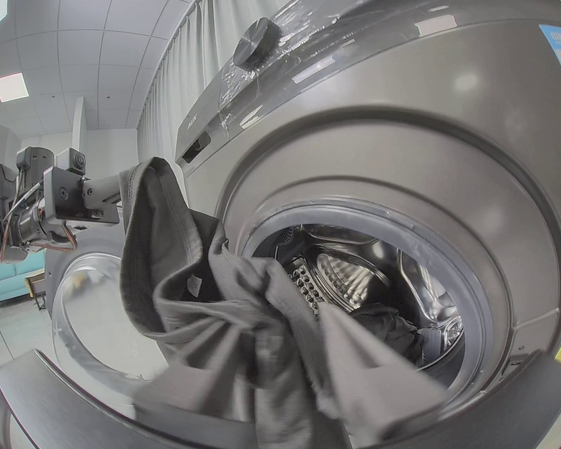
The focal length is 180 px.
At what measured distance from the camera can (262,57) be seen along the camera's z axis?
0.432 ft

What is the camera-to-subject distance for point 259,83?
14.8 cm

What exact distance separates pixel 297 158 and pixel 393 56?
112 mm

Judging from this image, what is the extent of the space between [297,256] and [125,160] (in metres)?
3.994

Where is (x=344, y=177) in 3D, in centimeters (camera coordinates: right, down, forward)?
(5.1, -3.6, 13.6)

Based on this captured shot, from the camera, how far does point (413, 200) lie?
10.6 cm

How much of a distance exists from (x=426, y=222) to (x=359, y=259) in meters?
0.360

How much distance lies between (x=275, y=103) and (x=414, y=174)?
0.132m

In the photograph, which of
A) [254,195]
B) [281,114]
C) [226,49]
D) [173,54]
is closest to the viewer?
[281,114]

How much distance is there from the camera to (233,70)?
17.8 cm

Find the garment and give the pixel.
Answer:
(176, 248)

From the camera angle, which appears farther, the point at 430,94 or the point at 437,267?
the point at 437,267

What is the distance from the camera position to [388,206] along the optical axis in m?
0.118

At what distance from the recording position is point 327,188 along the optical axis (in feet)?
0.487

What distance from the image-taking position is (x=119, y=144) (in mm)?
2642

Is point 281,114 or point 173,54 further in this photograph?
point 173,54

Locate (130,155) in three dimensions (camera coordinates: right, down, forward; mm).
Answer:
(-2980, -1304, 2830)

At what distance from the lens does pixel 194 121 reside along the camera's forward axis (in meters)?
0.271
